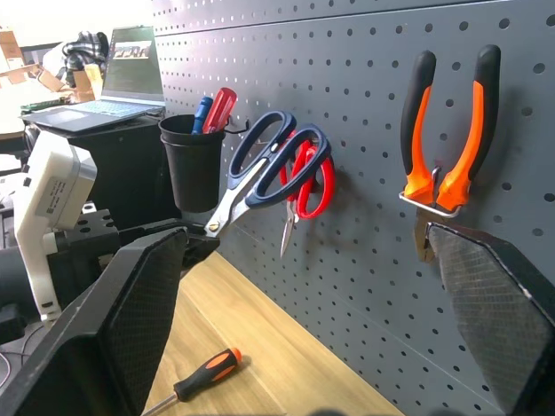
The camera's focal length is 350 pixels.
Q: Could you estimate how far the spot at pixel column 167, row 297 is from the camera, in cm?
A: about 8.7 cm
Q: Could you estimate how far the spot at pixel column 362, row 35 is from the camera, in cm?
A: about 26.8 cm
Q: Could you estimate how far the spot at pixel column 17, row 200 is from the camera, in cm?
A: about 18.4 cm
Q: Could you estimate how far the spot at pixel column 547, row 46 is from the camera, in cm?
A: about 18.5 cm
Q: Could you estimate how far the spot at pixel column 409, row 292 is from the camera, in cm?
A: about 32.8 cm
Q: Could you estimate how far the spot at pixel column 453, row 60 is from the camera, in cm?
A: about 22.0 cm
